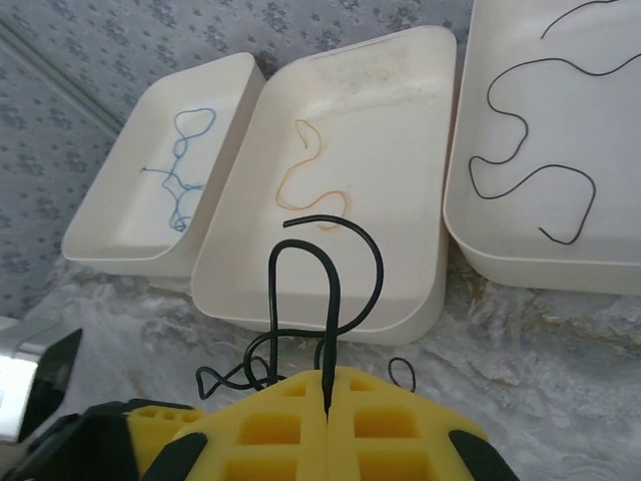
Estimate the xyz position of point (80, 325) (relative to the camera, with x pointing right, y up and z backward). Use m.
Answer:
(-0.362, -0.126, -0.582)

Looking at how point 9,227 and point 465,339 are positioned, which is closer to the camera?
point 465,339

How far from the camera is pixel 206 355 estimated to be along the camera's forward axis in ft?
1.49

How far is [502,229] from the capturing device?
367 millimetres

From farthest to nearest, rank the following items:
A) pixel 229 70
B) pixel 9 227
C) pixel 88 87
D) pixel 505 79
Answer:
1. pixel 88 87
2. pixel 9 227
3. pixel 229 70
4. pixel 505 79

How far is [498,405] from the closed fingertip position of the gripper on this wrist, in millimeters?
270

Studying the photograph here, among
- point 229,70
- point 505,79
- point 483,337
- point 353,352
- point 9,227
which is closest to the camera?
point 483,337

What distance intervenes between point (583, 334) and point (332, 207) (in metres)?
0.28

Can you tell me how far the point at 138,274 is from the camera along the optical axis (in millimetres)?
543

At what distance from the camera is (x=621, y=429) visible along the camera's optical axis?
0.27 metres

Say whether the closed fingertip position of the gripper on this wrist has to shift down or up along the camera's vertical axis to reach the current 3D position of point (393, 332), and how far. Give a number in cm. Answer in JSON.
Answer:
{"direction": "down", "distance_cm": 3.5}

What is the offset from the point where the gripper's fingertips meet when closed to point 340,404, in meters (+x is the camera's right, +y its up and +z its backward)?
(0.002, 0.005, 0.021)

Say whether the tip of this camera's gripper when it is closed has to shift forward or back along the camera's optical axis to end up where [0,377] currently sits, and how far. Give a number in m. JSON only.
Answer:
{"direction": "forward", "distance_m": 0.060}

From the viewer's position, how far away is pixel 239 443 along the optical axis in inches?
2.54

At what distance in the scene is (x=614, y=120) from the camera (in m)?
0.37

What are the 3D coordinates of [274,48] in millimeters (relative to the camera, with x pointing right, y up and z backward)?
(-75, 307, -621)

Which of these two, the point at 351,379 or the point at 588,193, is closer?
the point at 351,379

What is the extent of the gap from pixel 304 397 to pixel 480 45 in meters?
0.47

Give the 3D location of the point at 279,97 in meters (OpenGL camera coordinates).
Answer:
(-0.058, 0.199, -0.543)

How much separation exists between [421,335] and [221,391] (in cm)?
22.6

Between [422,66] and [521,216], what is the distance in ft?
0.78

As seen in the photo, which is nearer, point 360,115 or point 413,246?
point 413,246

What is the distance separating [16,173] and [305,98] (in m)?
0.56

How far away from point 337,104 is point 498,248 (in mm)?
316

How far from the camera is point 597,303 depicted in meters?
0.31

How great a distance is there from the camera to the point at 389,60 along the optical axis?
0.49 metres

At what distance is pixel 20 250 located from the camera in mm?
712
